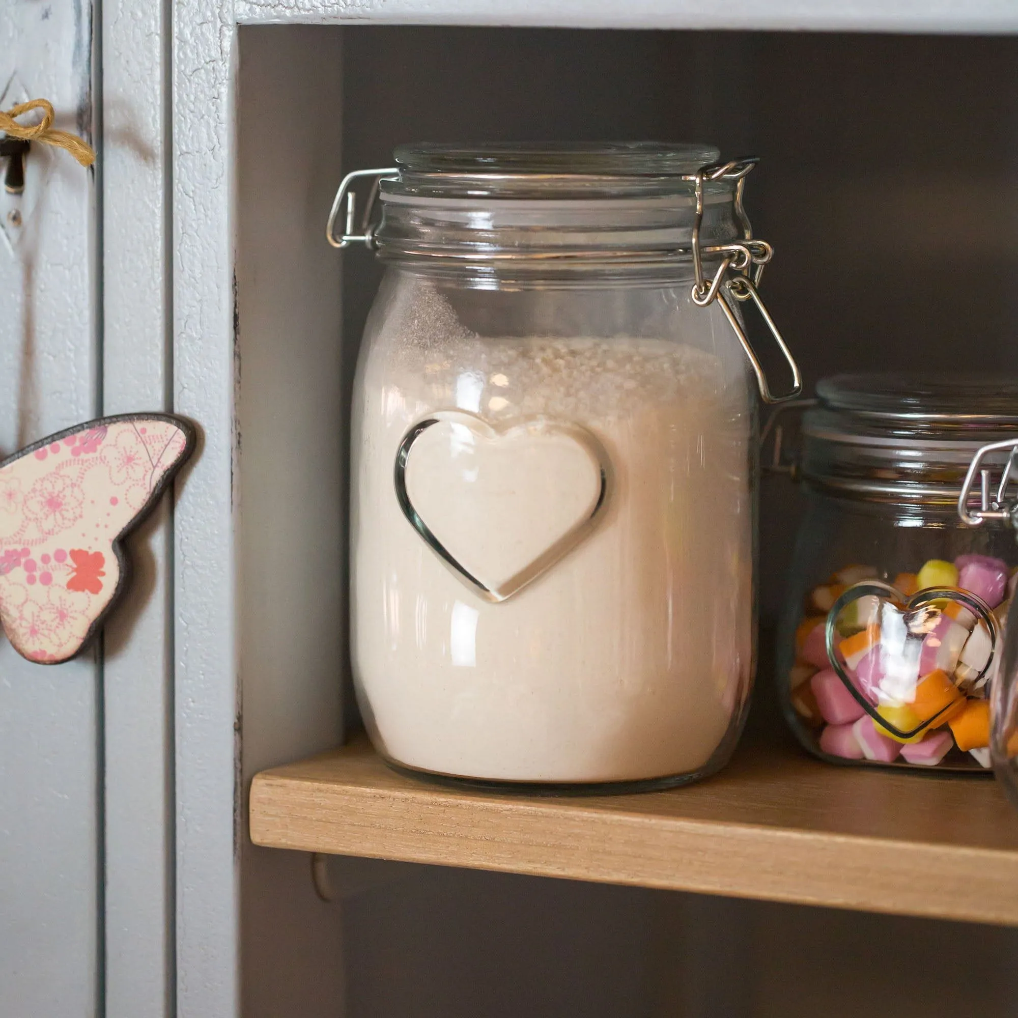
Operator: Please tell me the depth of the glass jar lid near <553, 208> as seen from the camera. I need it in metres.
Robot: 0.499m
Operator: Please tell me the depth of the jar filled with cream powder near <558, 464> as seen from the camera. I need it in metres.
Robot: 0.486m
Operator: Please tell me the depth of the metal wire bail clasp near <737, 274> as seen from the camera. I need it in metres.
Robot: 0.527m
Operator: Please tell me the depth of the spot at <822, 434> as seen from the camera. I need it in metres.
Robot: 0.553m
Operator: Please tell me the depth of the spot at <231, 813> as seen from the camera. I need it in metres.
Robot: 0.514m
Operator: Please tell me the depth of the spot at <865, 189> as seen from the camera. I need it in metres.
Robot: 0.655m
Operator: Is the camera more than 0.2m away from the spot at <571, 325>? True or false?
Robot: true
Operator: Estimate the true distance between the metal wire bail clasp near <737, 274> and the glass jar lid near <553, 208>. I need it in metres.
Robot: 0.061m
